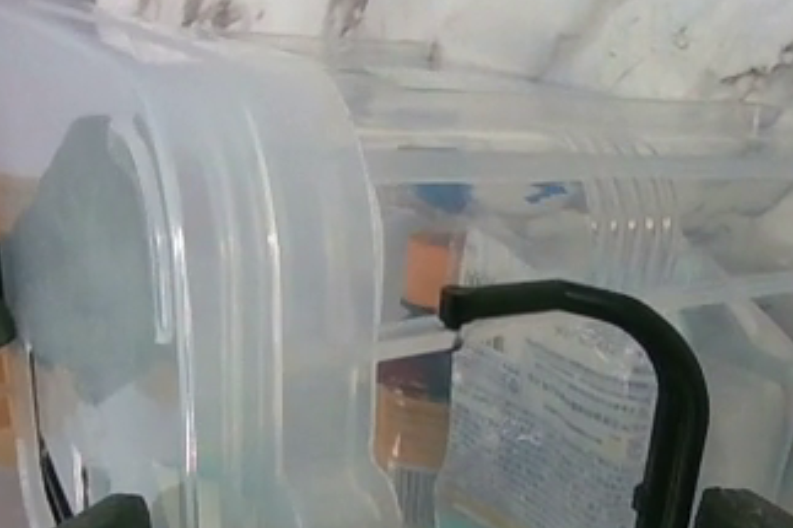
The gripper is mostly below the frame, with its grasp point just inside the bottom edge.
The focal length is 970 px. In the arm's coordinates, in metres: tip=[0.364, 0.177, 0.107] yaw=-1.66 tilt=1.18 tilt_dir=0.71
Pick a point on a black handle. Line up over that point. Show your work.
Black handle: at (666, 499)
Going straight down, the gripper lands at: (427, 506)
Gap right in the picture ≈ 0.020 m
Gap up in the picture ≈ 0.002 m
Picture right, in the arm's axes = (cos(yaw), sin(yaw)) = (cos(-1.66), sin(-1.66)) = (-0.089, -0.996)
Picture up, in the arm's axes = (-sin(yaw), cos(yaw)) = (0.996, -0.089)
Move = gap right × picture right + gap up × picture up = 0.020 × (-0.089, -0.996) + 0.002 × (0.996, -0.089) = (0.000, -0.020) m
Goal = tip + move = (0.364, 0.177) + (0.000, -0.020) = (0.364, 0.157) m
Distance to move = √(0.000² + (-0.020)²) = 0.02000 m
Lined up before moving (within 0.02 m)? 0.02000 ≥ 0.02, so no
